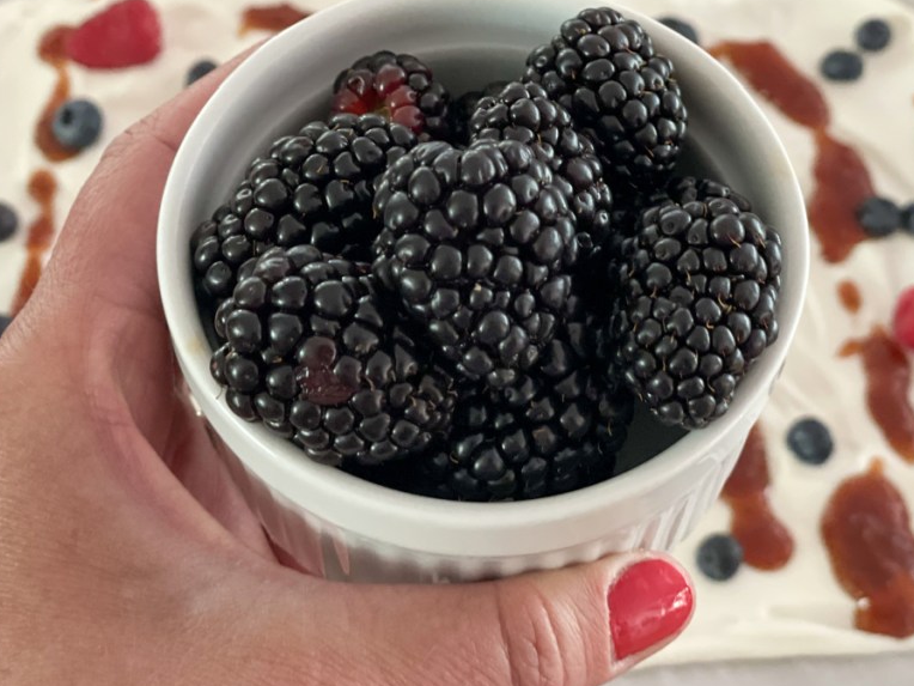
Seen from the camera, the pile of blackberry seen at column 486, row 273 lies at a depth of 204 mm.
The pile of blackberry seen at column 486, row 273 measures 74 mm across.
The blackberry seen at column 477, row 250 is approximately 25 mm in width.
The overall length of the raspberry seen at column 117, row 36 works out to 24 mm.
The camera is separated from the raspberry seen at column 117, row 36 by 397 mm.
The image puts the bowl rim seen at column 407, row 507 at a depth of 209 mm.
